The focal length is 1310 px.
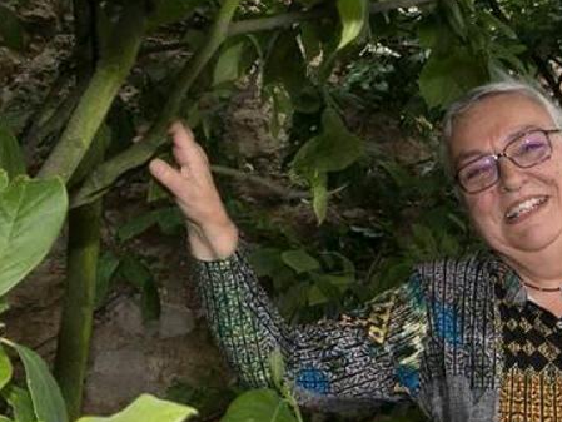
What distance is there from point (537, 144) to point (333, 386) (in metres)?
0.35

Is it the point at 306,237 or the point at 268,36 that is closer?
the point at 268,36

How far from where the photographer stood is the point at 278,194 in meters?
2.49

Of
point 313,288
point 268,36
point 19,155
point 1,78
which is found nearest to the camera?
point 19,155

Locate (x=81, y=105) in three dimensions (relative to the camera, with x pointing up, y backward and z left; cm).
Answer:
(8, -96, 15)

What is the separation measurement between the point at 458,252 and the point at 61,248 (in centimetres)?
67

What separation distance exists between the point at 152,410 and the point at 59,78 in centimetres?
79

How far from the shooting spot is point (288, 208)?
2.55 m

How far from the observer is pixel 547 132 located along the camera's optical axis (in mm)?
1500

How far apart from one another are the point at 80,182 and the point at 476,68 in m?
0.61

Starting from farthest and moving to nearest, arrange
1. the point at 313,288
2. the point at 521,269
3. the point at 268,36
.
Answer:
1. the point at 313,288
2. the point at 521,269
3. the point at 268,36

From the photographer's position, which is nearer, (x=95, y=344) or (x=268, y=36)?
(x=268, y=36)

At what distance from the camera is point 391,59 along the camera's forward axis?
2.58 metres

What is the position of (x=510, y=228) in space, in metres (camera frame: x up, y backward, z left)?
(-0.02, -1.48, -0.25)

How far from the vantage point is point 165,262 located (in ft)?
7.94

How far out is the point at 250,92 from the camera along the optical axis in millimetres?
2572

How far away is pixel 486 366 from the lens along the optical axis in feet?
4.88

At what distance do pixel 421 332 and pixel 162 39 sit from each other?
777mm

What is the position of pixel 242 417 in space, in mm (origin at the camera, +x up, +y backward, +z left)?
(-178, -1141, 34)

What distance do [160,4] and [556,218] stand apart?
59 cm

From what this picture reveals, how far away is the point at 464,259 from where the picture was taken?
5.17 ft

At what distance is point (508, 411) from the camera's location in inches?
57.5

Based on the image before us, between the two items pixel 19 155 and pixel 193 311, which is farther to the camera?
pixel 193 311
